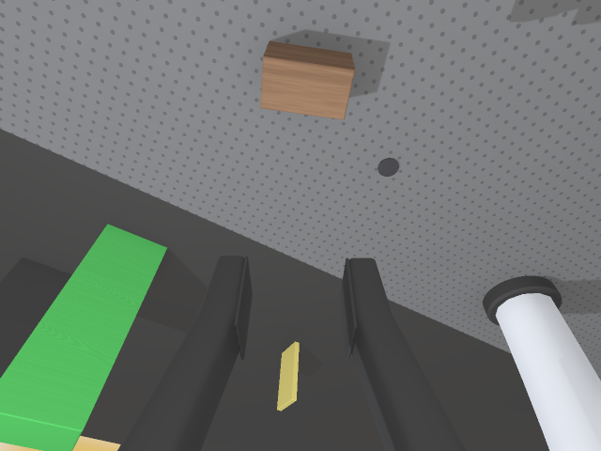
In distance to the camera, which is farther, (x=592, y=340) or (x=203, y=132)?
(x=592, y=340)

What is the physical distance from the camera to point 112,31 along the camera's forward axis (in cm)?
28.3

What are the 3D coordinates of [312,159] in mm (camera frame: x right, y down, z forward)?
(12, -66, 351)

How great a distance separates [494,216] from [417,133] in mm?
142

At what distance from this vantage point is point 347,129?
0.33m

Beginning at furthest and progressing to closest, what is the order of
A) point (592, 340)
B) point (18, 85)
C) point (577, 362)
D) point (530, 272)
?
1. point (592, 340)
2. point (530, 272)
3. point (577, 362)
4. point (18, 85)

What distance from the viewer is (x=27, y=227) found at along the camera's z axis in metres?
1.70

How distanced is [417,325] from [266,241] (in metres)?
1.91

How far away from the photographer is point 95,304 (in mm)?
1390

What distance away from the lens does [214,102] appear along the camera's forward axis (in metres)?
0.32

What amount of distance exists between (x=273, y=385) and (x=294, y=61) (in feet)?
9.13

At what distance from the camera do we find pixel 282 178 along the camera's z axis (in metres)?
0.37

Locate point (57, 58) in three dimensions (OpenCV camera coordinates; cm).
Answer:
(-20.5, -14.1, 29.8)

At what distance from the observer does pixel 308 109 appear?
274mm

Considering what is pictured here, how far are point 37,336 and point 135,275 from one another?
0.42 metres

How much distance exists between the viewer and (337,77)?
25.7 cm

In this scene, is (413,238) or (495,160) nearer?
(495,160)

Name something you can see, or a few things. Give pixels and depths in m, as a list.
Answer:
- coin (388, 167): 0.352 m
- block (306, 80): 0.259 m
